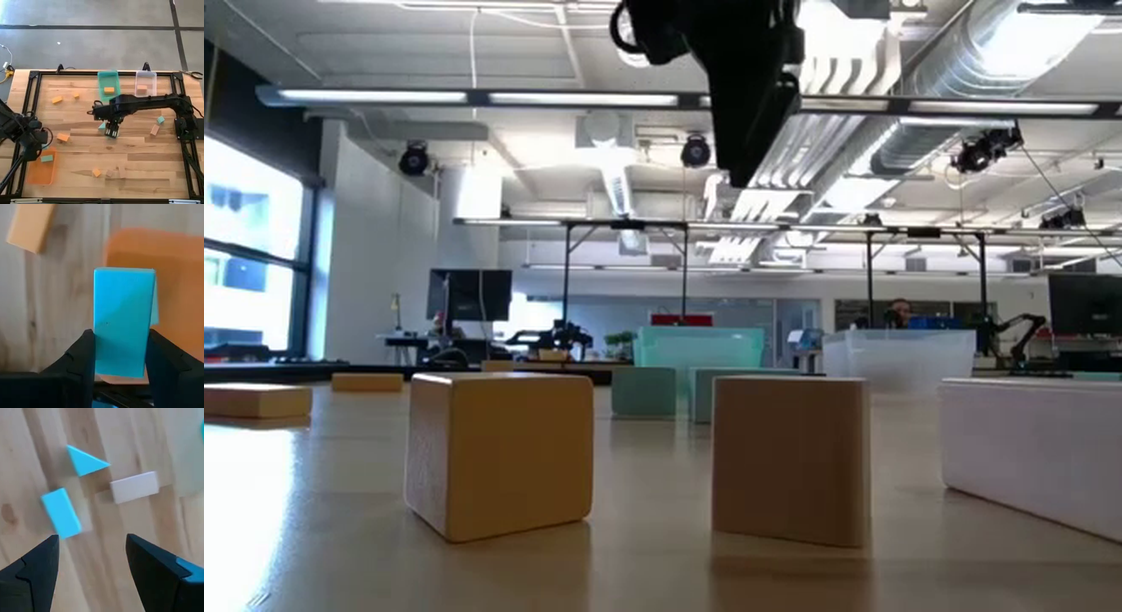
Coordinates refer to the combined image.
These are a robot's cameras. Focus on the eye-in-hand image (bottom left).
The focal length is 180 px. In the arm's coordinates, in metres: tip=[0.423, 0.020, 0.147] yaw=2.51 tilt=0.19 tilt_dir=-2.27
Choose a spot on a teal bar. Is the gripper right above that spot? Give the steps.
Teal bar: pixel (61, 512)
Where the gripper would land: (83, 505)
Gap right in the picture ~ -0.029 m
Gap up in the picture ~ -0.005 m
Picture right, in the arm's axes = (cos(yaw), sin(yaw)) = (cos(2.51), sin(2.51)) = (-0.807, 0.590)
Picture up, in the arm's axes = (-sin(yaw), cos(yaw)) = (-0.590, -0.807)
Move = gap right * picture right + gap up * picture up = -0.029 * (-0.807, 0.590) + (-0.005) * (-0.590, -0.807) = (0.026, -0.013) m
Target = tip + move = (0.423, 0.020) + (0.026, -0.013) = (0.449, 0.007) m
Distance to move = sqrt(0.026**2 + (-0.013)**2) = 0.029 m
Lined up (within 0.02 m)? 0.029 >= 0.02, so no
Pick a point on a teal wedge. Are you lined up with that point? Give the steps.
Teal wedge: pixel (85, 461)
Where the gripper would land: (83, 505)
Gap right in the picture ~ 0.001 m
Gap up in the picture ~ 0.056 m
Picture right, in the arm's axes = (cos(yaw), sin(yaw)) = (cos(2.51), sin(2.51)) = (-0.807, 0.590)
Picture up, in the arm's axes = (-sin(yaw), cos(yaw)) = (-0.590, -0.807)
Move = gap right * picture right + gap up * picture up = 0.001 * (-0.807, 0.590) + 0.056 * (-0.590, -0.807) = (-0.034, -0.045) m
Target = tip + move = (0.423, 0.020) + (-0.034, -0.045) = (0.389, -0.025) m
Distance to move = sqrt((-0.034)**2 + (-0.045)**2) = 0.056 m
Lined up (within 0.02 m)? 0.056 >= 0.02, so no
